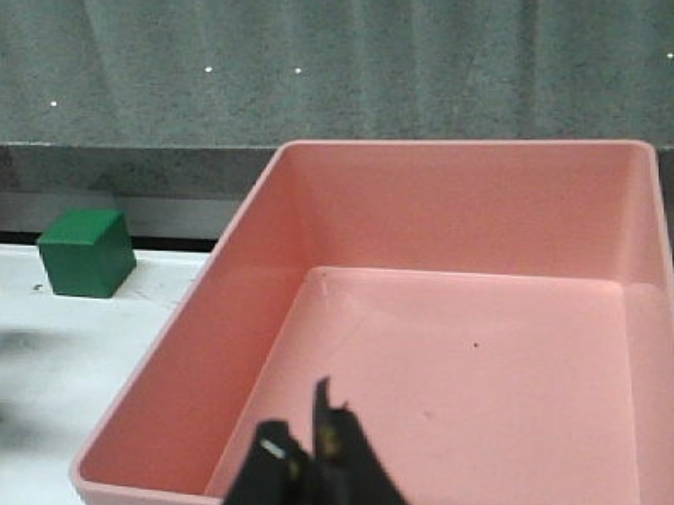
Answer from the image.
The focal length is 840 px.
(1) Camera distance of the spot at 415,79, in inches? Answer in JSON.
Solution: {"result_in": 26.7}
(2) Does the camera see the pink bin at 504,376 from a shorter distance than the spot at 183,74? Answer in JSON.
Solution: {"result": true}
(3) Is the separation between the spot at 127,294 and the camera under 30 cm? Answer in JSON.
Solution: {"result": false}
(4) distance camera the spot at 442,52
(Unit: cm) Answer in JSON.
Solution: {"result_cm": 72.4}
